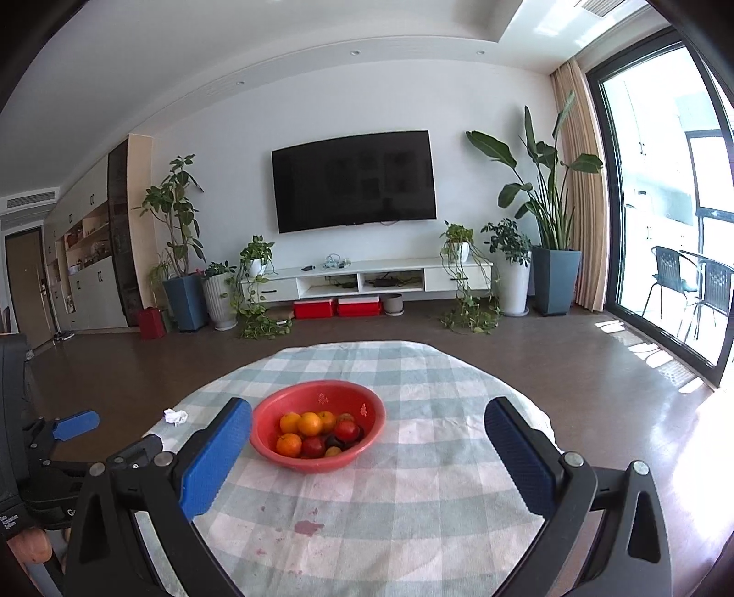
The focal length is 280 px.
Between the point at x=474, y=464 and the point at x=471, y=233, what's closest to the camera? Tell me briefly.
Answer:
The point at x=474, y=464, by the look of it.
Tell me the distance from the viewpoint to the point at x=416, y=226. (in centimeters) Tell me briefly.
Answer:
Somewhere near 225 centimeters.
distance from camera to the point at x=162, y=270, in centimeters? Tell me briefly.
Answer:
234 centimeters.
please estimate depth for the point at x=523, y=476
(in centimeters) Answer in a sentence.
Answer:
I'd estimate 7 centimeters.
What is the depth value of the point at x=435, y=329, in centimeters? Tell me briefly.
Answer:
Close to 200 centimeters.
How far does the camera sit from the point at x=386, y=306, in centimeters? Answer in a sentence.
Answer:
It's roughly 232 centimeters from the lens.
